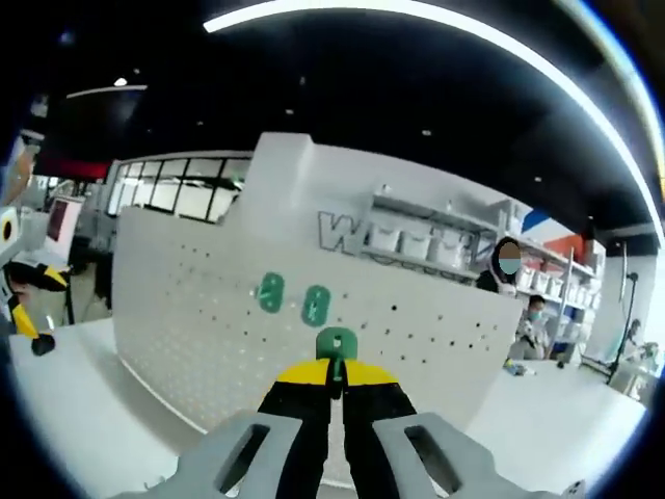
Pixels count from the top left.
1. Depth reading at the point at (429, 209), in metres?
2.09
2. Depth to the point at (185, 286), please. Give it in metres.
0.25
3. Calculate the distance from the point at (289, 374) to the point at (505, 167). Give it in metres.
3.16
4. Given 1.5 m, is the point at (505, 167) nearer the camera than that?
no
5. what depth is the point at (324, 194) at
Give it in metres.
2.70
6. What's the range from the camera to the point at (289, 374), in metres?
0.09
7. Between the point at (197, 173) and the point at (228, 340), what's closest to the camera?
point at (228, 340)
